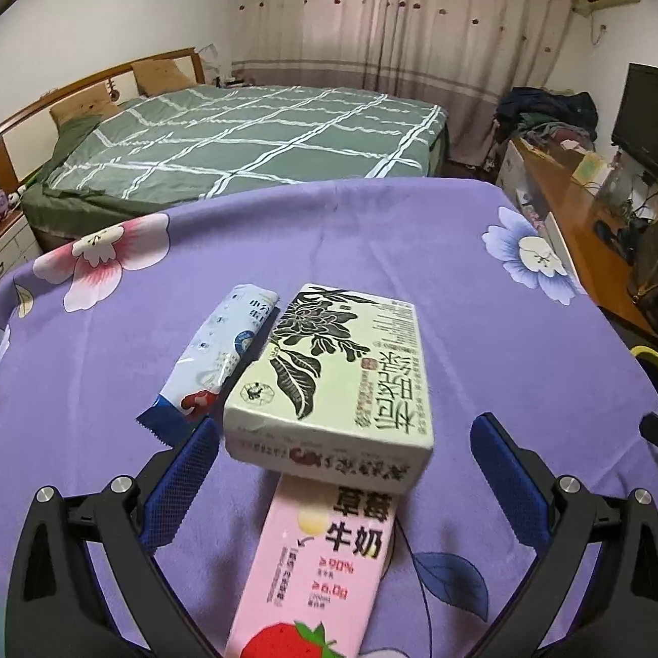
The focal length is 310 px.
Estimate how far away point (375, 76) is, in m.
1.996
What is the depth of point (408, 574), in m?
0.118
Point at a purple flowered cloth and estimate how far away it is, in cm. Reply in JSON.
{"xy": [495, 354], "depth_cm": 20.4}
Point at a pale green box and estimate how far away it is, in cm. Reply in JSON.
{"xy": [343, 374], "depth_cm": 11.8}
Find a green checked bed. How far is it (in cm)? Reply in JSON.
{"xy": [252, 137], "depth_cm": 91.0}
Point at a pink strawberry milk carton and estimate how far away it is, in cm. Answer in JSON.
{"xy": [313, 572], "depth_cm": 9.0}
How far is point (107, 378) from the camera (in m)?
0.169
